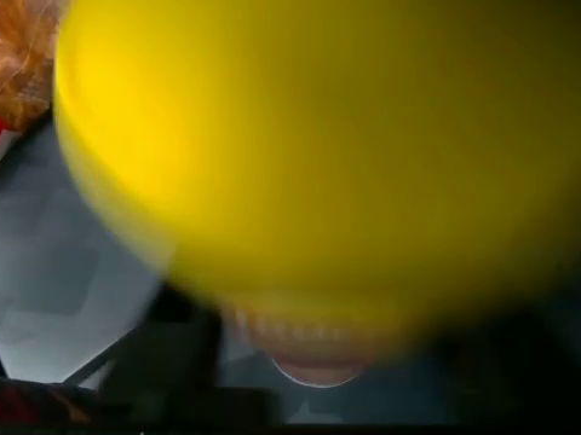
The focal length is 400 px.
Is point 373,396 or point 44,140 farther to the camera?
point 44,140

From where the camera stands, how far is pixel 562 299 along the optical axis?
23.6 cm

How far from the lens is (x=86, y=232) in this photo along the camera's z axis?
0.271 metres

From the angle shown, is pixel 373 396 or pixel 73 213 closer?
pixel 373 396

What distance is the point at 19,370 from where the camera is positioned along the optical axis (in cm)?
23.1

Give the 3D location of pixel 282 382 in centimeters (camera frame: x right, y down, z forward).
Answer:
(-0.5, 9.2, 22.2)

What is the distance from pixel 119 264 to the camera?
0.851 feet

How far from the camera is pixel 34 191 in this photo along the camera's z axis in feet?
0.942

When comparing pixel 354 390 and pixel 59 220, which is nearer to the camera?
pixel 354 390

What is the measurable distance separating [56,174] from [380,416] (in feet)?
0.895

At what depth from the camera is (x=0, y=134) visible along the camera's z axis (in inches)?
11.19

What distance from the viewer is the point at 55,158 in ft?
0.984

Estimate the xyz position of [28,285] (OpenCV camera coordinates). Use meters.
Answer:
(-0.168, 0.044, 0.254)

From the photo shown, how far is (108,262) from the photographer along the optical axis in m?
0.260

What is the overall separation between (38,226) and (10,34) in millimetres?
123

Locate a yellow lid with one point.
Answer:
(352, 157)

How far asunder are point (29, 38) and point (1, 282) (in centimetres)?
15.7

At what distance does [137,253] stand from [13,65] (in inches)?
5.73
